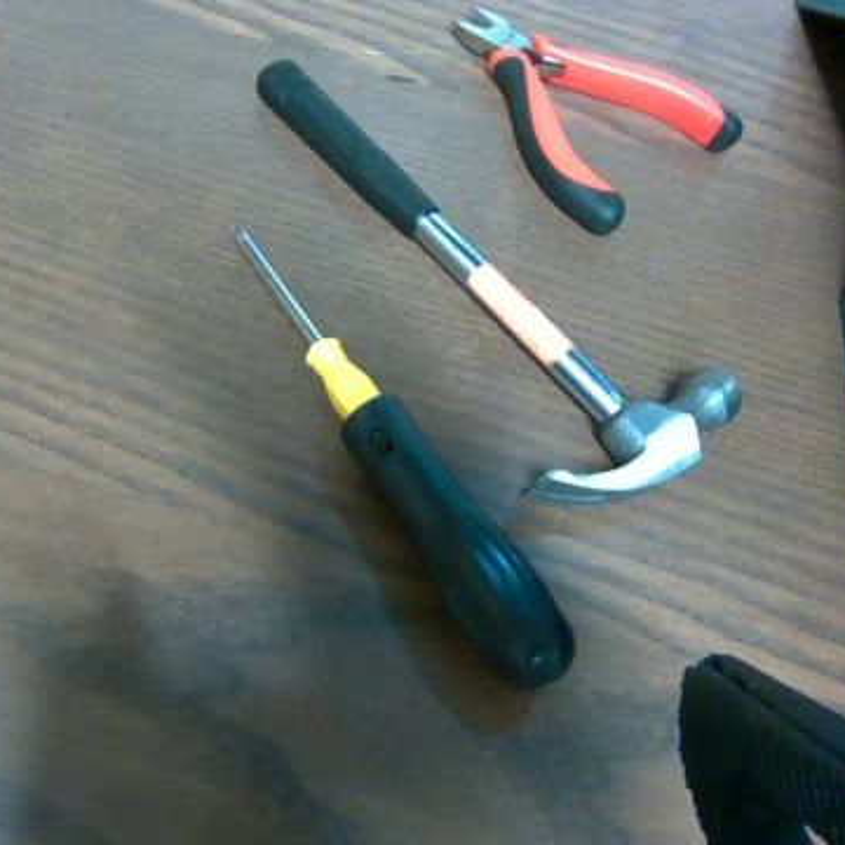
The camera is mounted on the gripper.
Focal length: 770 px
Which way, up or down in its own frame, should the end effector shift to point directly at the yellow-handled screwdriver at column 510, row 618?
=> Move the gripper down.
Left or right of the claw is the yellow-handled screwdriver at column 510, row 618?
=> Pretty sure it's right.
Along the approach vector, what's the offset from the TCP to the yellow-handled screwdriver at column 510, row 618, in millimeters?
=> Looks like 61 mm.
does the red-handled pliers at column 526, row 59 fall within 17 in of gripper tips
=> Yes.
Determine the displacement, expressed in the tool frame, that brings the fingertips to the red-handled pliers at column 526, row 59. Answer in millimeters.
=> Go 75 mm to the right, 70 mm up and 227 mm forward.
